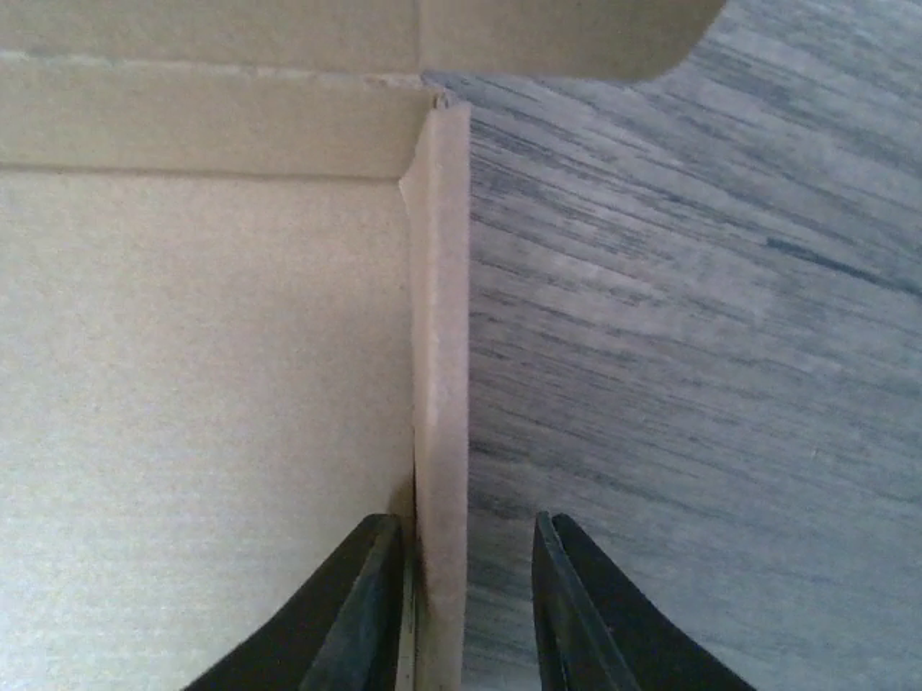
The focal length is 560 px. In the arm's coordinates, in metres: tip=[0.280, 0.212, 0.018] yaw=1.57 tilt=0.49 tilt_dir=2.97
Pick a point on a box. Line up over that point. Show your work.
Box: at (235, 173)
Spot straight below the gripper: (467, 548)
Offset right in the image ≈ -0.040 m
Offset up in the image ≈ 0.064 m
Image right, in the arm's axes = (cos(yaw), sin(yaw)) = (cos(1.57), sin(1.57)) = (0.001, 1.000)
Image up, in the arm's axes = (-sin(yaw), cos(yaw)) = (-1.000, 0.001)
Move = offset right · image right + offset up · image up = -0.040 · (0.001, 1.000) + 0.064 · (-1.000, 0.001) = (-0.064, -0.040) m
New position = tip + move = (0.280, 0.212) + (-0.064, -0.040) = (0.216, 0.172) m
Length of the move = √((-0.064)² + (-0.040)²) = 0.075 m
Lined up before the move (within 0.02 m)? 0.075 ≥ 0.02, so no
